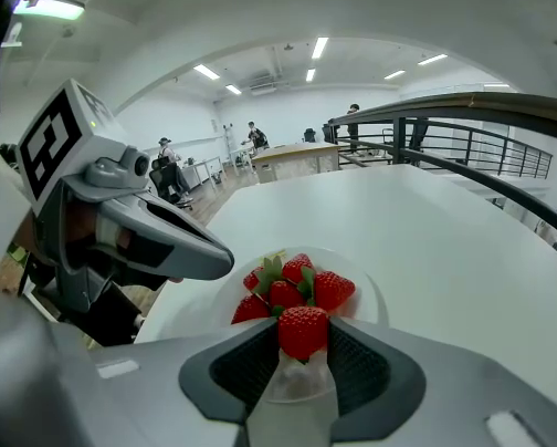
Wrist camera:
From the camera, how far is point (164, 211)?
0.149 m.

Is point (198, 194) nearer to the point the photo was taken from than point (355, 241)? (yes/no)
No.

Estimate the depth separation of point (243, 198) relative to point (380, 186).
0.128 m.

Who is nearer to the camera, point (421, 226) or point (240, 107)?
Point (421, 226).

dist point (421, 226) to point (198, 194)?
4.964 m.

